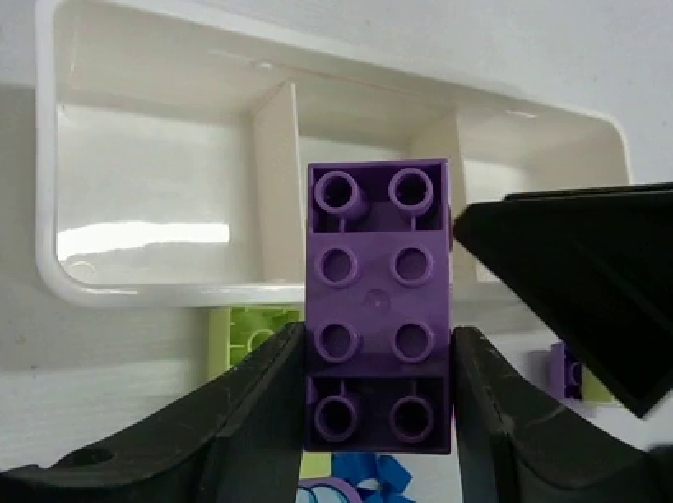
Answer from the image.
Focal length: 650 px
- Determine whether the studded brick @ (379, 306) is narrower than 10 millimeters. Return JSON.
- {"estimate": false}
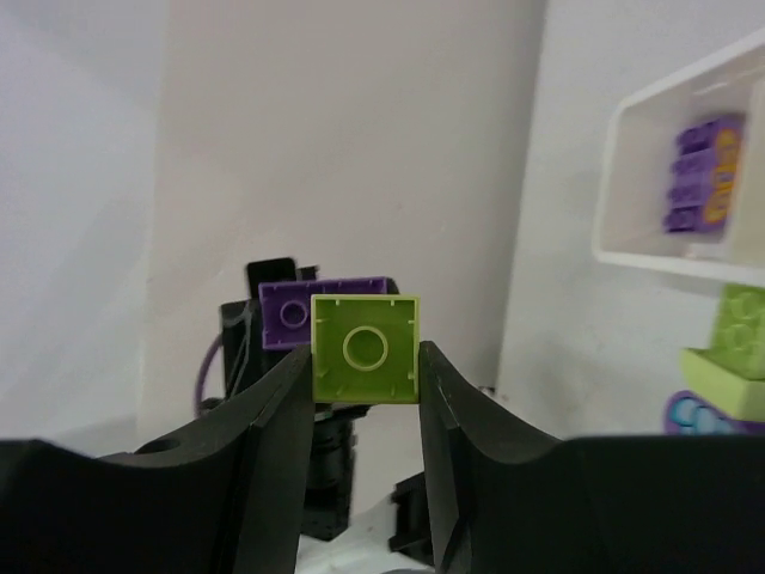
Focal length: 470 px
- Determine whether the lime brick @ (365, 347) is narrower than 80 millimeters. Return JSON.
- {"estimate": true}
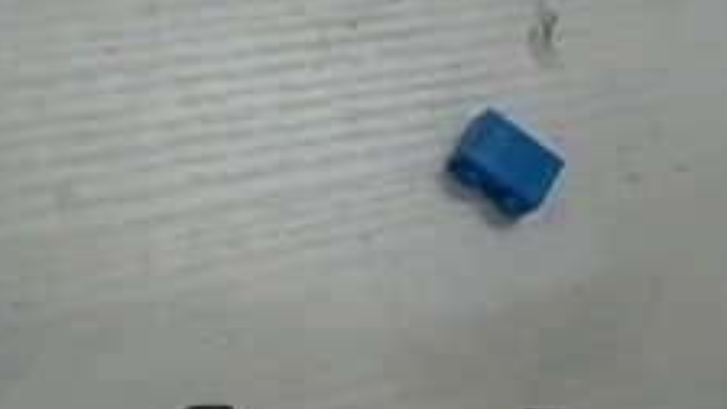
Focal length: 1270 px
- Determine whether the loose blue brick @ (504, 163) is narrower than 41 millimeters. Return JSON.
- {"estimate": true}
